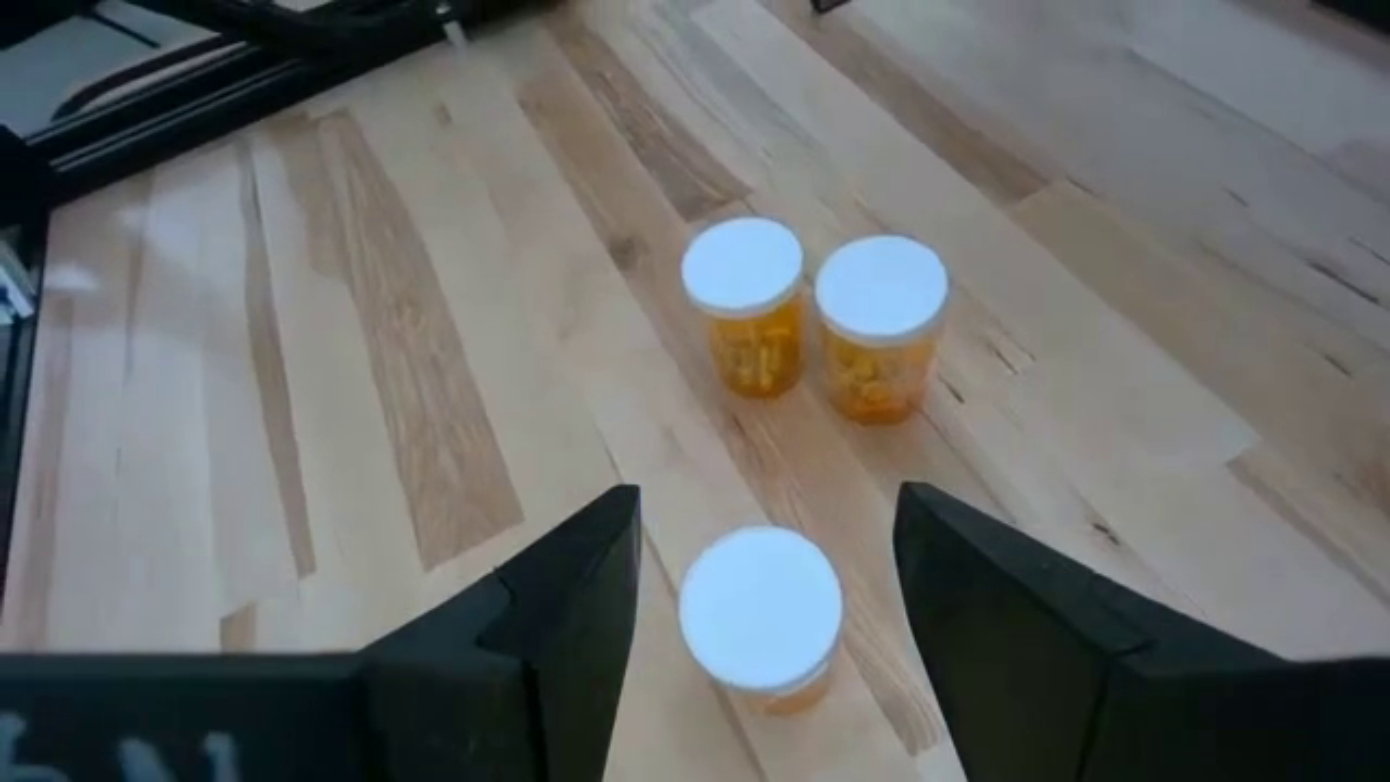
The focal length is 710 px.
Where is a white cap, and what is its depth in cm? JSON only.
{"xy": [761, 589], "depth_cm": 19.6}
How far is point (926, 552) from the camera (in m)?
0.093
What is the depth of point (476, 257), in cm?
39.0
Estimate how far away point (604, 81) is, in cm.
45.9
